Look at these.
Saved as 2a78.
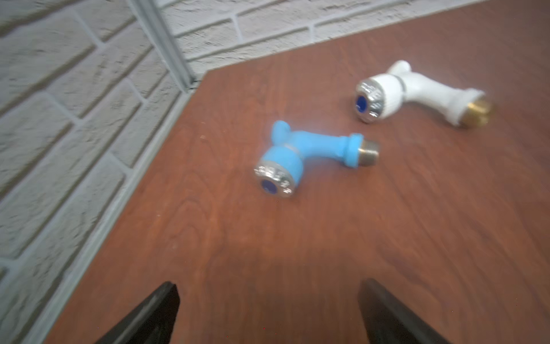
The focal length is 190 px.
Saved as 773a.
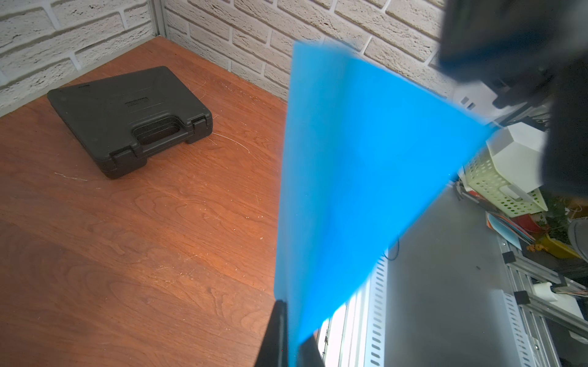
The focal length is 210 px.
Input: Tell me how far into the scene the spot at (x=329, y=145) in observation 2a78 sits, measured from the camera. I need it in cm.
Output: 16.8
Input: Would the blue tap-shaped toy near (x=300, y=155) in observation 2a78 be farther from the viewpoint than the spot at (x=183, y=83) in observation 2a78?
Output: No.
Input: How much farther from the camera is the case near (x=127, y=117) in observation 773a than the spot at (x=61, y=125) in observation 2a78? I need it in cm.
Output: 17.0
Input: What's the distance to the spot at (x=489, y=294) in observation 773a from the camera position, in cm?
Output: 53.6
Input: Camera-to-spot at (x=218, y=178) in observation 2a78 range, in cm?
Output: 22.0
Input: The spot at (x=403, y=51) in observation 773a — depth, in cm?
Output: 52.3
